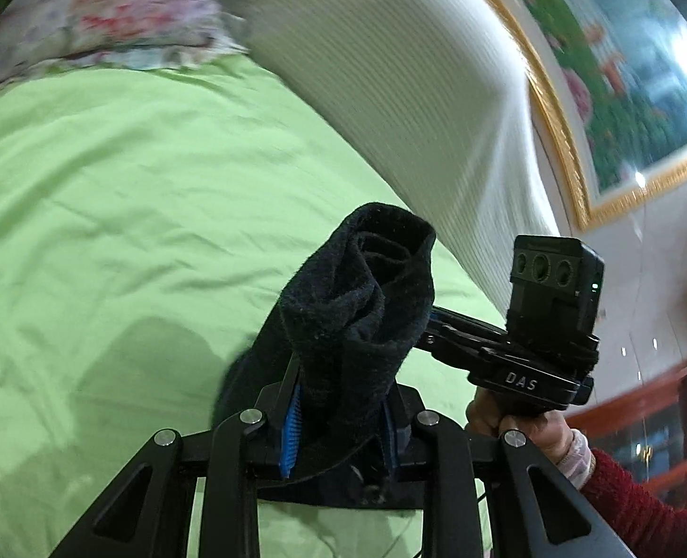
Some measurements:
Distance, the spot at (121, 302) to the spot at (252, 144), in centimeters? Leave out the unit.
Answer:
26.8
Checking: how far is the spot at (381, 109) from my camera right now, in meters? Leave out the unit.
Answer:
0.466
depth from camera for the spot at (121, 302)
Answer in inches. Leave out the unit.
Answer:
7.6
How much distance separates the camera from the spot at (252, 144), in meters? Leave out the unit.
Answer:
0.356
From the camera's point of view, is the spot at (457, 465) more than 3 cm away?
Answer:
Yes
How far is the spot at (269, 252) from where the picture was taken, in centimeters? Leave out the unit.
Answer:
33.3
